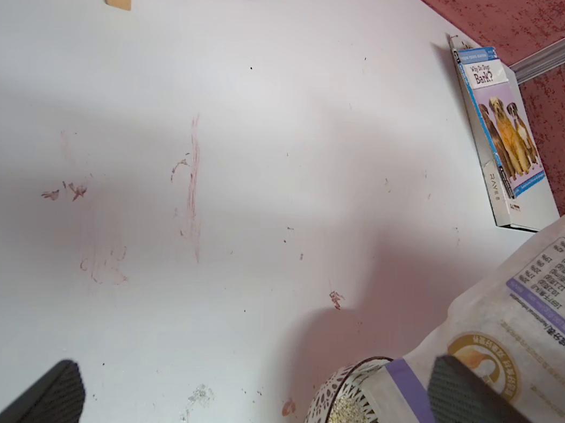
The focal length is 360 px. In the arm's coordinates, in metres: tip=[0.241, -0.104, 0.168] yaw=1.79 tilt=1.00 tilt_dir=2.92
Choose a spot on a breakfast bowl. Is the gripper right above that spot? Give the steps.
Breakfast bowl: at (319, 413)
Where the gripper would land: (111, 351)
Error right in the picture ≈ 0.120 m
Error up in the picture ≈ -0.035 m
Picture right, in the arm's axes = (cos(yaw), sin(yaw)) = (cos(1.79), sin(1.79)) = (-0.217, 0.976)
Picture up, in the arm's axes = (-sin(yaw), cos(yaw)) = (-0.976, -0.217)
Move = error right · picture right + error up · picture up = 0.120 · (-0.217, 0.976) + (-0.035) · (-0.976, -0.217) = (0.008, 0.125) m
Target = tip + move = (0.241, -0.104) + (0.008, 0.125) = (0.249, 0.021) m
Length of the move = √(0.008² + 0.125²) = 0.125 m
Lined up (within 0.02 m)? 0.125 ≥ 0.02, so no
